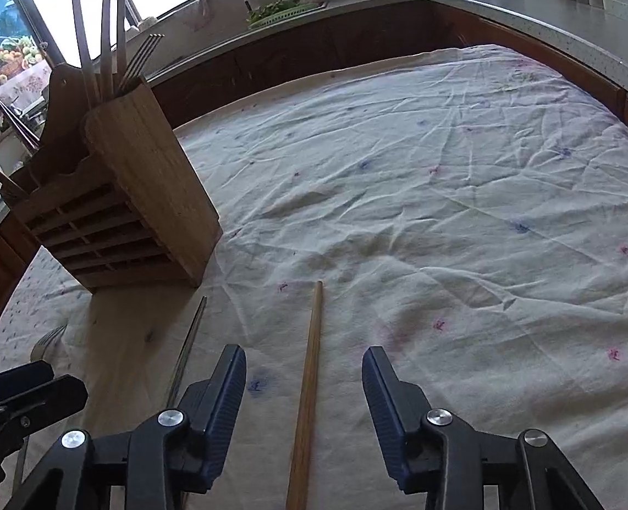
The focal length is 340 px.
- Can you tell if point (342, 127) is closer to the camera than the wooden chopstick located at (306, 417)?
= nope
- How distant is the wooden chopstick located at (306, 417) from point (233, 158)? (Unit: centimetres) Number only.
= 28.6
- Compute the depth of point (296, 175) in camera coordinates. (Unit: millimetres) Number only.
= 282
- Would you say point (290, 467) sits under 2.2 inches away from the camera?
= nope
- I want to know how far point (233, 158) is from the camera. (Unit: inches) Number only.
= 13.7
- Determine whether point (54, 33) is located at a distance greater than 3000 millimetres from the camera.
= nope
